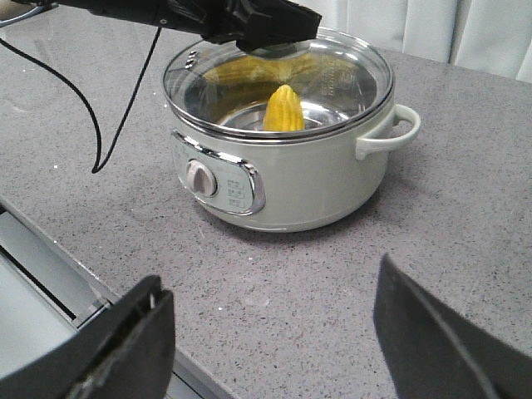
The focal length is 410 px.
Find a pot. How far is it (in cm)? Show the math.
Position in the image: (298, 180)
Edge pixels: (172, 145), (418, 116)
Size in the image = √((418 - 172)² + (145 - 116)²) = 248 px
True size ≈ 24.0 cm
Depth = focal length × true size / size in the image = 410 × 24.0 / 248 = 39.7 cm
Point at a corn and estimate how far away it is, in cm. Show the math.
Position in the image: (283, 116)
Edge pixels: (267, 108), (301, 108)
Size in the image = 301 - 267 = 34 px
True size ≈ 4.0 cm
Depth = focal length × true size / size in the image = 410 × 4.0 / 34 = 48.2 cm
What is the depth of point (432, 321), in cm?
8.3
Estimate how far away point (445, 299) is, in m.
0.380
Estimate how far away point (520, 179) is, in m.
0.493
